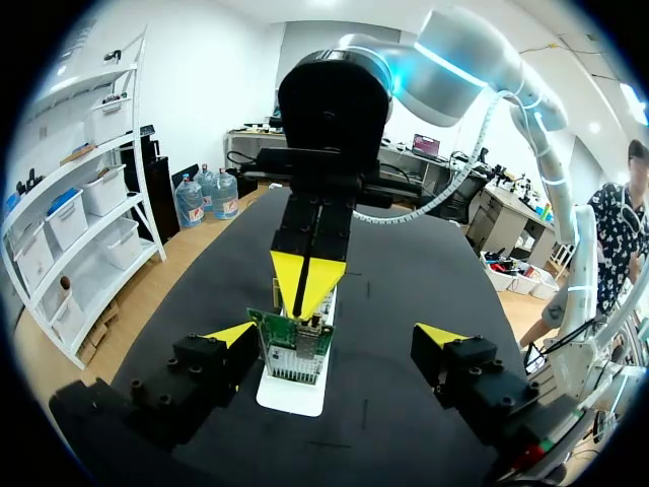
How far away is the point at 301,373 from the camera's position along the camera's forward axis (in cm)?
18.8

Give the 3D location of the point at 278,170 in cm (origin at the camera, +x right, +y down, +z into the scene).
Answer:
(-4.1, -5.7, 14.6)

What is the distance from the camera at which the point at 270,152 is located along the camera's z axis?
0.464ft

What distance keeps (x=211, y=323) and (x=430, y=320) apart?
364mm

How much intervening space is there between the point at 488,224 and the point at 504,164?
156.7 centimetres

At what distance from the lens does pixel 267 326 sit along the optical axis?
0.145 m

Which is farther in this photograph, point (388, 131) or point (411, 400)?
point (388, 131)

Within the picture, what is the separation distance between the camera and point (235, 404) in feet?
0.609

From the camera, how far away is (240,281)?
352 mm

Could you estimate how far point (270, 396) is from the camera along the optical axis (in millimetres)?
204

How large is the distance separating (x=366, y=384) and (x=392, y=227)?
0.435 m

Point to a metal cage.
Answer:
[304, 333]

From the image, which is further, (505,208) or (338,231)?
(505,208)

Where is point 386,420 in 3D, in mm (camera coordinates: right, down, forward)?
(65, 216, 197)

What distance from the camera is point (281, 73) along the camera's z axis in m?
2.333

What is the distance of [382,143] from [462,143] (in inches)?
49.58

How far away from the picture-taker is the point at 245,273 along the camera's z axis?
370 millimetres

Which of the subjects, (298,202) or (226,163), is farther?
(226,163)
